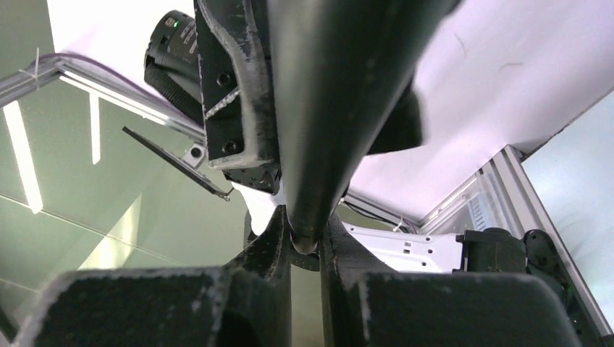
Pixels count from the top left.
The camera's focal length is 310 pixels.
From the viewpoint of this photo, the spot at pixel [411, 40] is 4.0 cm away.
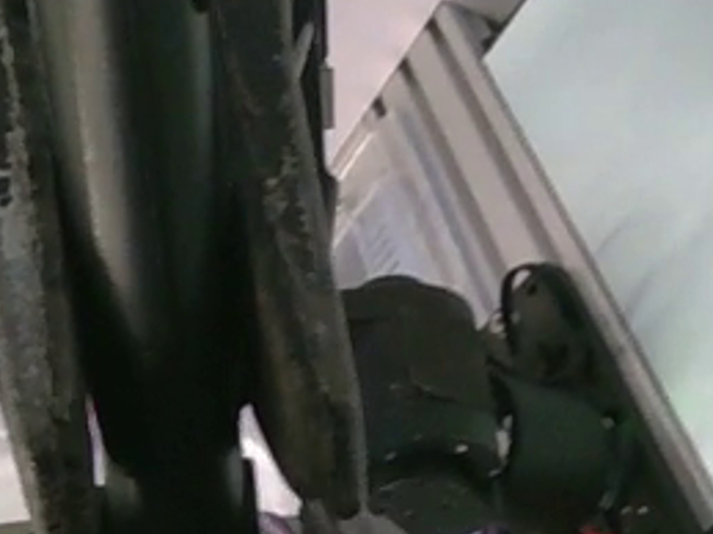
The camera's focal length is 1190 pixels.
From the viewpoint of this photo, the spot at pixel [174, 403] is 10.0 cm away.
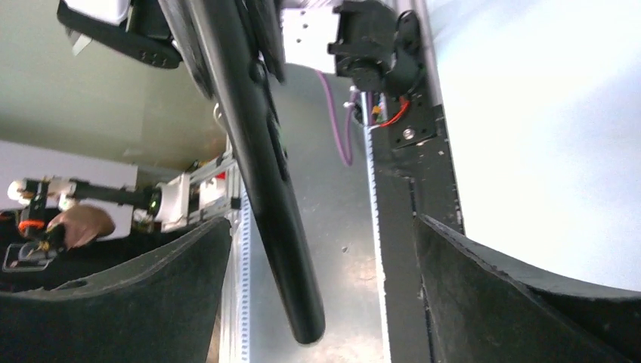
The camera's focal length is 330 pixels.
From the viewpoint of this photo, the spot at pixel [230, 284] is 74.3 cm away.
